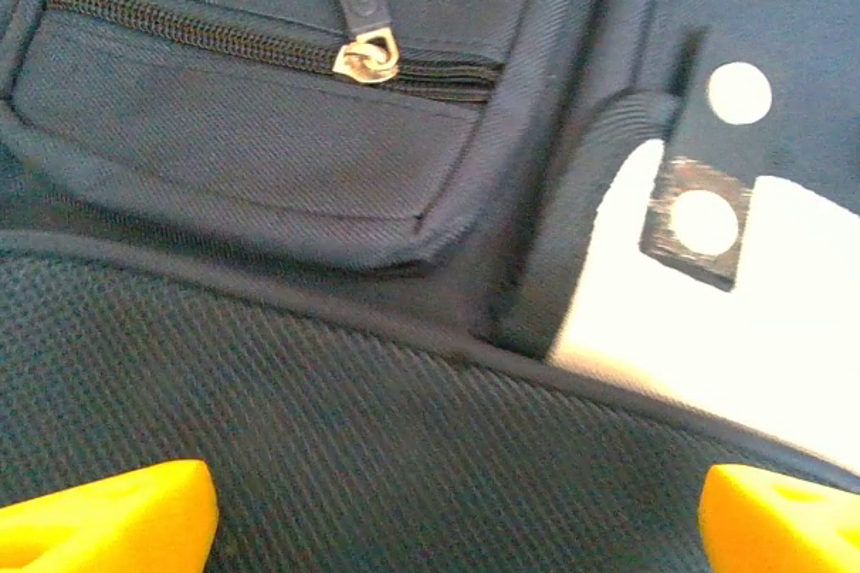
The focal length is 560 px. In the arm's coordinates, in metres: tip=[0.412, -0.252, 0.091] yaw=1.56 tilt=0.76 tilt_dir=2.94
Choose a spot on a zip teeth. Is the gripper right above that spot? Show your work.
Zip teeth: pixel (451, 82)
Going straight down, the gripper lands at: (453, 487)
Offset right in the image ≈ 0.001 m
Offset up in the image ≈ 0.089 m
Image right, in the arm's axes = (cos(yaw), sin(yaw)) = (cos(1.56), sin(1.56)) = (0.011, 1.000)
Image up, in the arm's axes = (-sin(yaw), cos(yaw)) = (-1.000, 0.011)
Move = offset right * image right + offset up * image up = 0.001 * (0.011, 1.000) + 0.089 * (-1.000, 0.011) = (-0.089, 0.002) m
Goal = tip + move = (0.412, -0.252) + (-0.089, 0.002) = (0.323, -0.250) m
Length of the move = sqrt((-0.089)^2 + 0.002^2) = 0.089 m
Lined up (within 0.02 m)? 0.089 >= 0.02, so no
